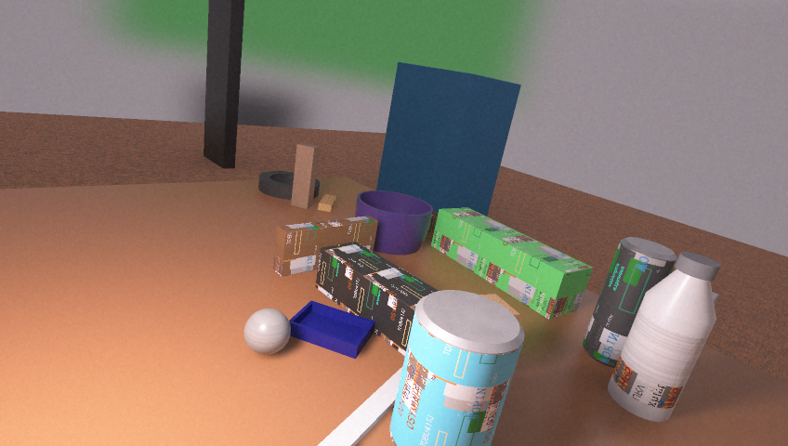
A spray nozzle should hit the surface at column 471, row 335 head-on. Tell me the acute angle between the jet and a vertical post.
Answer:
1 deg
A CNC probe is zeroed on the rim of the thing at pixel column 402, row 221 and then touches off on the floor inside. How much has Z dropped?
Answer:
64 mm
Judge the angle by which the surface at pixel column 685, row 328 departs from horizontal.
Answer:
90 deg
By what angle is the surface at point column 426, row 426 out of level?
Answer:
90 deg
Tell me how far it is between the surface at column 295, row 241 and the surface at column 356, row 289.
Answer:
109 mm
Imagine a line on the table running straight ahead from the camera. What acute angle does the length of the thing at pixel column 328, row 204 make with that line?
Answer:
2 deg
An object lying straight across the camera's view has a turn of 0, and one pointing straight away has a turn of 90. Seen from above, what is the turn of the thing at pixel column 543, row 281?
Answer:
54 deg
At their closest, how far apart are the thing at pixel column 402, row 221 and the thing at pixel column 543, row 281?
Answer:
12 mm
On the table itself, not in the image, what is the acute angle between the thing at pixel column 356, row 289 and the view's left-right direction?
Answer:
46 deg
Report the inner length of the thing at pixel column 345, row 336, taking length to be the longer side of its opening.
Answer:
66 mm
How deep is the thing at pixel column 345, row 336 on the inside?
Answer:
11 mm
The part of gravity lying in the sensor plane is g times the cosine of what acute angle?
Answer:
19 deg
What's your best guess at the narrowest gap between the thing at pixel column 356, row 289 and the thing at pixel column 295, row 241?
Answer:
37 mm
